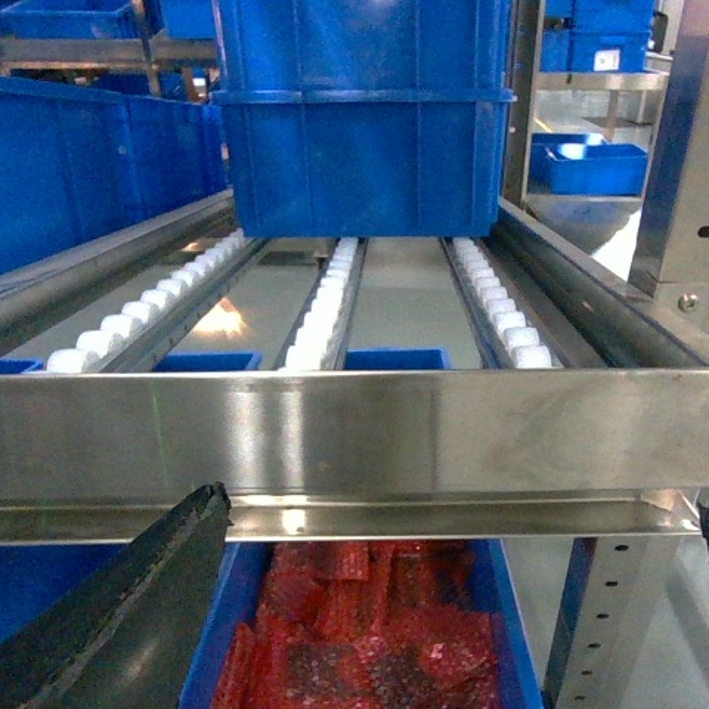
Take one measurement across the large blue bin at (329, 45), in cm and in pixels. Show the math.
Physical size ≈ 31.5 cm
Opposite edges: (217, 45), (505, 45)
Apparent size = 505 - 217 = 288 px
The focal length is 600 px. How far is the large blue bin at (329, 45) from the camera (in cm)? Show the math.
Depth = focal length · physical size / apparent size = 600 · 31.5 / 288 = 65.6 cm
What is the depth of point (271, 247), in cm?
84.3
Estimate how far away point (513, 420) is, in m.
0.287
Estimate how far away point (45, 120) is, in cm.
55.6
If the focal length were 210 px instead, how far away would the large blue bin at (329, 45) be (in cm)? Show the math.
Depth = focal length · physical size / apparent size = 210 · 31.5 / 288 = 23.0 cm
